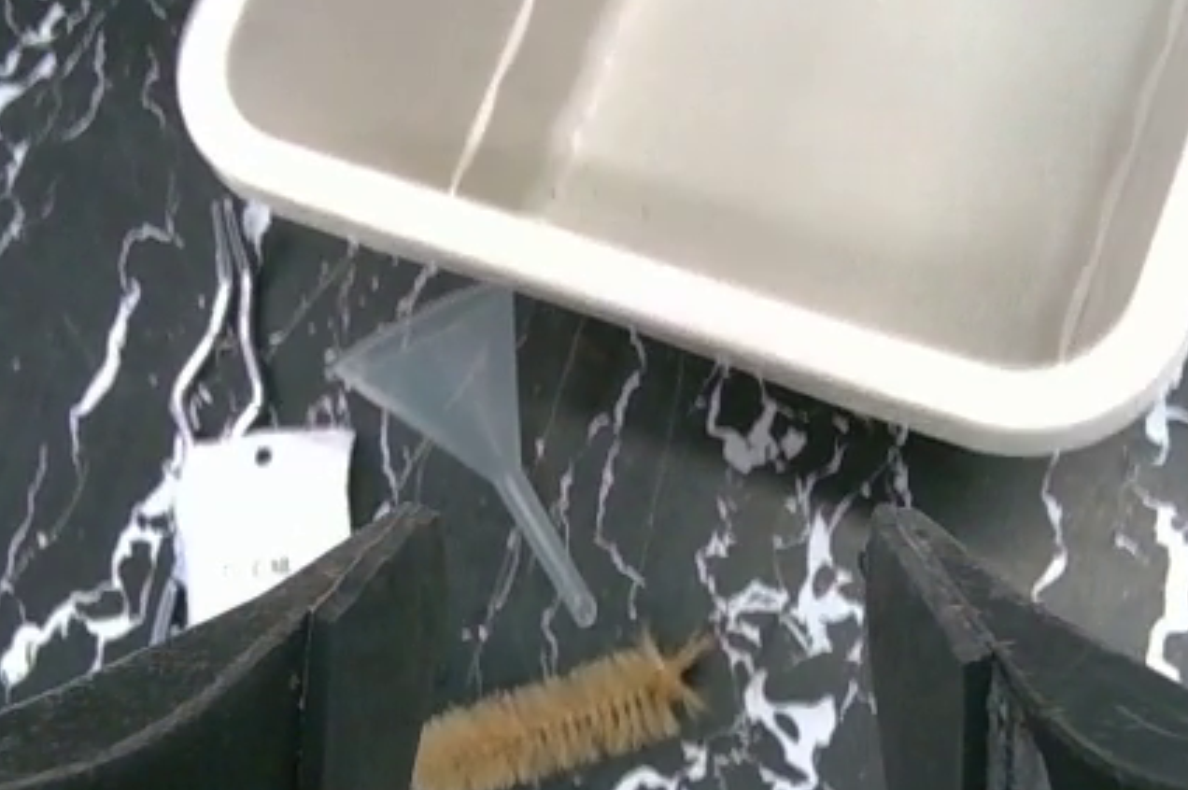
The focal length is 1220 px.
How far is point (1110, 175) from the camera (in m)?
0.35
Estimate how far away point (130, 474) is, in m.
0.41
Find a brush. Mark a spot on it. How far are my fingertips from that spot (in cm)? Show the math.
Where the fingertips would meet: pixel (646, 534), depth ≈ 14.9 cm
Brush: pixel (598, 712), depth ≈ 34.3 cm
Ahead = object depth - fingertip depth = 34.3 - 14.9 = 19.4 cm
Right of the fingertips ≈ -2.4 cm
Down from the fingertips ≈ 7.3 cm
Total distance = √(ahead² + right² + down²) = √(19.4² + (-2.4)² + 7.3²) = 20.9 cm
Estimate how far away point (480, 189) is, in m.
0.37
